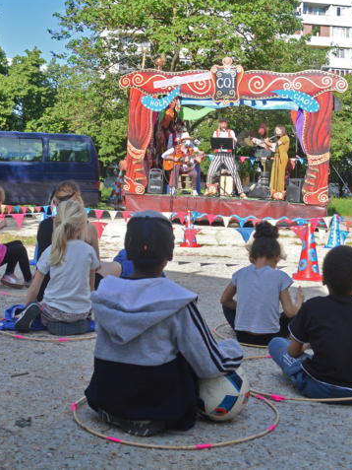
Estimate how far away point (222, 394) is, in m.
3.066
